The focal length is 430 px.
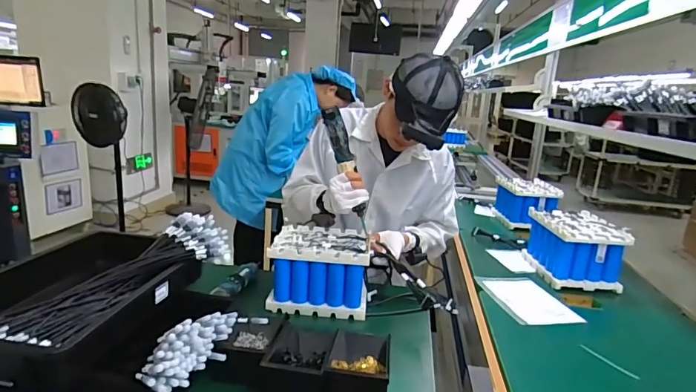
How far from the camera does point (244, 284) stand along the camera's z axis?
108.2 centimetres

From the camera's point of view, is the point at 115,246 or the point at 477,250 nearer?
the point at 115,246

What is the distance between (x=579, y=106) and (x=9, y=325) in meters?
1.405

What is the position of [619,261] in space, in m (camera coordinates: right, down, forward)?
(0.656, 0.159, 1.033)

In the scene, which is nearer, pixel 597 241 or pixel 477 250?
pixel 597 241

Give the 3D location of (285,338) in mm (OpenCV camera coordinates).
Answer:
(-121, 276, 828)

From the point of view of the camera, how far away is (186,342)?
63.9cm

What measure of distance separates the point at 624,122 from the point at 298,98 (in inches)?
53.67

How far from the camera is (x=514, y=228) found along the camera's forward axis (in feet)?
4.914

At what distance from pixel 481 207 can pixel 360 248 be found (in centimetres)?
91.5

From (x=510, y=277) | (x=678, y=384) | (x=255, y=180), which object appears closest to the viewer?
(x=678, y=384)

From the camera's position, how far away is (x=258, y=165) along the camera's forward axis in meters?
2.191

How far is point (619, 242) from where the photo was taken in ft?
3.310

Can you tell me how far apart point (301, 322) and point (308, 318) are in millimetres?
19

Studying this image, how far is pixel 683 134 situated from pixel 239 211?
1.879 m

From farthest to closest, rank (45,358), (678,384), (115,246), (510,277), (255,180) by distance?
(255,180) > (510,277) > (115,246) > (678,384) > (45,358)

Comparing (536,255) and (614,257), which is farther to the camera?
(536,255)

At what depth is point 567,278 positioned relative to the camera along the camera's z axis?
3.568 feet

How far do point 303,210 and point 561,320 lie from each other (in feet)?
2.269

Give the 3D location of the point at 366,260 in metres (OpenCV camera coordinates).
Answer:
(0.042, 0.144, 0.958)

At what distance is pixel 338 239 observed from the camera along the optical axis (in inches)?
41.93

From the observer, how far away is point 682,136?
83.6 cm

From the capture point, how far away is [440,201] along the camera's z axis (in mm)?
1241
